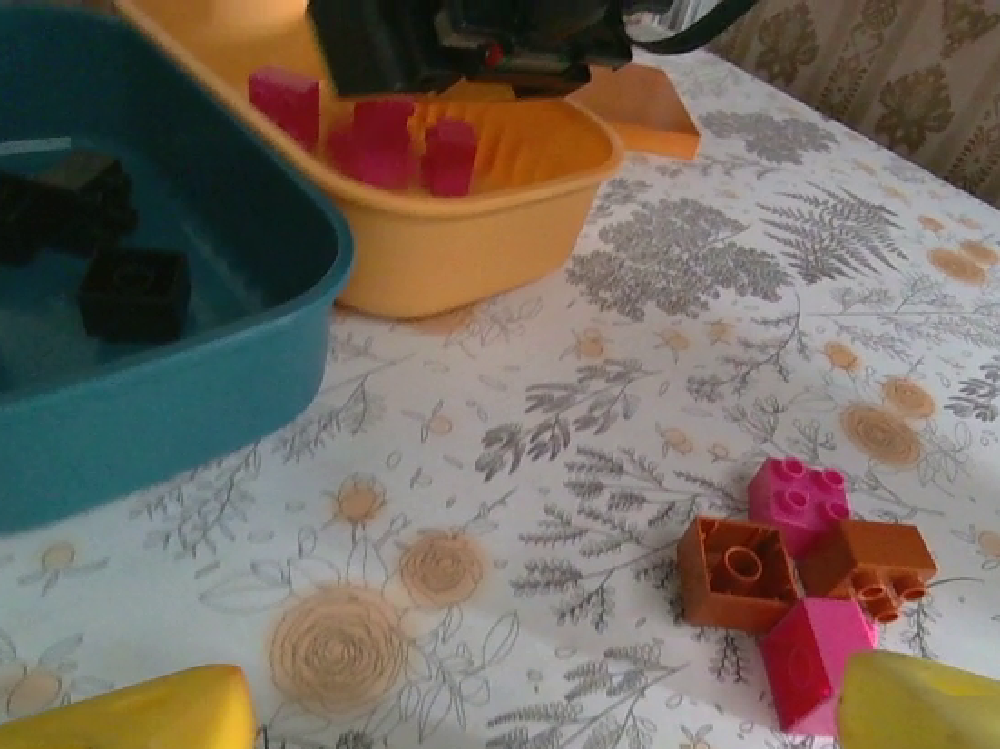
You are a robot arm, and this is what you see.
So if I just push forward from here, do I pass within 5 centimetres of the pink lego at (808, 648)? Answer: No.
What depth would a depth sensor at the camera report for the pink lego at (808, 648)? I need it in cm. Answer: 21.1 centimetres.
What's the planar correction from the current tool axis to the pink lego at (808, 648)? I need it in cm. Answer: Right by 8.1 centimetres and down by 7.8 centimetres.
